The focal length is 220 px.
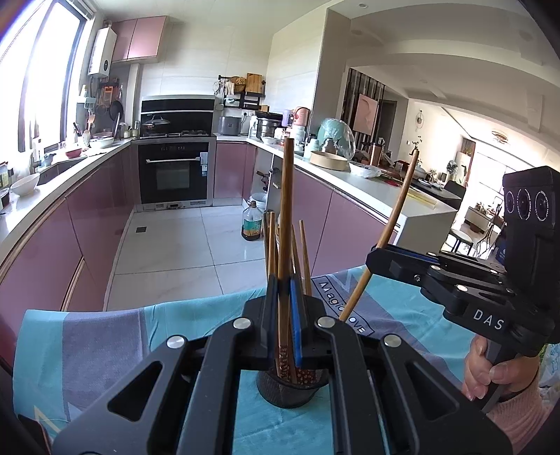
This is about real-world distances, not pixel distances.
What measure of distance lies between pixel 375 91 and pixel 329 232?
360.4cm

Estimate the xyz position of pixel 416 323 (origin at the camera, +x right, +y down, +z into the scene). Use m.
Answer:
(0.273, 0.198, 0.340)

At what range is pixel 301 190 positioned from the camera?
1316 millimetres

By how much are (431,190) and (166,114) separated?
293.5 centimetres

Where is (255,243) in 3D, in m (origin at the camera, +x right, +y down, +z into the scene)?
(-0.228, 0.150, 1.855)

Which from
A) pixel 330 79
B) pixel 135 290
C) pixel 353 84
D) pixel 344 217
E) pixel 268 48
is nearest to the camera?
pixel 344 217

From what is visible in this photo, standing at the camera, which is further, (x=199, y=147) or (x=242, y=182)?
(x=242, y=182)

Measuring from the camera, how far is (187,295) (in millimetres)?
1205

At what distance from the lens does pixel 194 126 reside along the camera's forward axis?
2.187 m

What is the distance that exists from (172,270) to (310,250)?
968mm

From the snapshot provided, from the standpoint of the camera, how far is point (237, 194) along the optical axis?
2445 mm

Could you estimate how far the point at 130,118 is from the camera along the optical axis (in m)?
1.818

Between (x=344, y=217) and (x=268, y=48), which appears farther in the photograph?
(x=268, y=48)

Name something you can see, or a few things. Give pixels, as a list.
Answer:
- mesh holder [285, 389]

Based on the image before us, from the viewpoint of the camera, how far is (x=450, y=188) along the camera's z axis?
2.336 meters

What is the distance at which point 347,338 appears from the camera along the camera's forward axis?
6.7 centimetres

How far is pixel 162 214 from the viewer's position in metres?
2.024

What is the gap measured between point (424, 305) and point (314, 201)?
87.5cm
